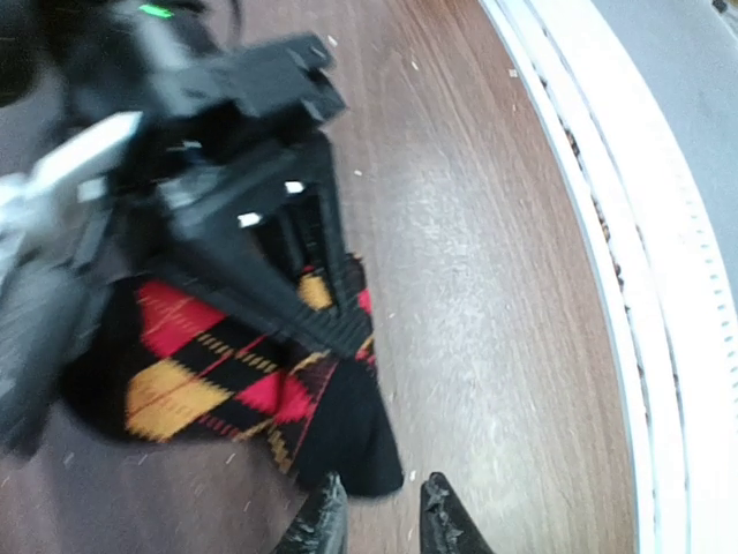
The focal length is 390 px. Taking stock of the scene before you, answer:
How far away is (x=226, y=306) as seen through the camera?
0.129 metres

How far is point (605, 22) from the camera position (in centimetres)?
25.5

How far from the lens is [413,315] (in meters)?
0.173

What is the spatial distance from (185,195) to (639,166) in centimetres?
26.3

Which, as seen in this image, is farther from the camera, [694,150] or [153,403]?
[694,150]

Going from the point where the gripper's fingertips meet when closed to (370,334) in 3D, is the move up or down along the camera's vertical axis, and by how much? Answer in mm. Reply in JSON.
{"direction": "up", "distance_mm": 35}

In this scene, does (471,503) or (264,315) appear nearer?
(264,315)

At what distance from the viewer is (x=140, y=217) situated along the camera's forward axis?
0.100m

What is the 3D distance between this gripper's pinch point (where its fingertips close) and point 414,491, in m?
0.072

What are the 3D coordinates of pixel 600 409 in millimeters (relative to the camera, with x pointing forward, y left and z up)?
(172, -114, -62)

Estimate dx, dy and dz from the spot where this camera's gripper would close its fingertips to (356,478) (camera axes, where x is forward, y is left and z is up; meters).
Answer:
(0.027, 0.009, -0.011)

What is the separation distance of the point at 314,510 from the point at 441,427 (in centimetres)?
10.0

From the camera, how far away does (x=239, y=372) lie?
0.150m

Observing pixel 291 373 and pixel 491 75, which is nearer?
pixel 291 373

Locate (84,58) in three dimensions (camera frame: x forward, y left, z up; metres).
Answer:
(0.083, 0.092, 0.072)

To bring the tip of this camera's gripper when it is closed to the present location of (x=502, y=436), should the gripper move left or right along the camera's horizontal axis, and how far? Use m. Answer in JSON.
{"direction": "right", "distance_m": 0.055}

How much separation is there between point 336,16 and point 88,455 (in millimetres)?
296

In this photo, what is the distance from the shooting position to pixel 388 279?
0.176m

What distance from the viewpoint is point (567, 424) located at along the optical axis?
16.8 centimetres

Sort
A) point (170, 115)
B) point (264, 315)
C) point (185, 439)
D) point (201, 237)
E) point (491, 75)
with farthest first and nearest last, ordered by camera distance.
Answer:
point (491, 75), point (185, 439), point (264, 315), point (201, 237), point (170, 115)

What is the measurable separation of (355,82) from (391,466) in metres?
0.198

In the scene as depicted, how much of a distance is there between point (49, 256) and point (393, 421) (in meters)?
0.141

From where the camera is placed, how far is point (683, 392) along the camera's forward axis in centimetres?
17.7

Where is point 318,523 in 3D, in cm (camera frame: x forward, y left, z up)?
(6.8, 1.2, -4.7)

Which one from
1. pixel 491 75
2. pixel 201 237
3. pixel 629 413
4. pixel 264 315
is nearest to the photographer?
pixel 201 237

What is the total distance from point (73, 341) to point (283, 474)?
0.105m

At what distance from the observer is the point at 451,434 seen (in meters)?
0.162
